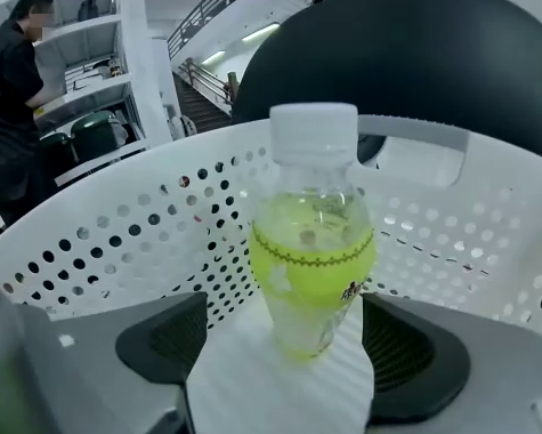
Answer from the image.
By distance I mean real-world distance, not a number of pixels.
Straight-line distance, pixel column 326, row 101 to pixel column 150, row 167: 172 millimeters.
The 3D distance between pixel column 426, row 109 and pixel column 211, row 182 comes to 190 millimeters.
The distance separating pixel column 350, row 98 and pixel column 365, row 336 is roughly 190 millimeters.
Comparing pixel column 326, row 101 and pixel column 365, row 336, the smaller distance from the camera belongs to pixel column 365, row 336.
The camera sees pixel column 350, row 98 at a depth of 138 millimeters.
The estimated depth of pixel column 211, row 182 from the camera is 135 millimeters.
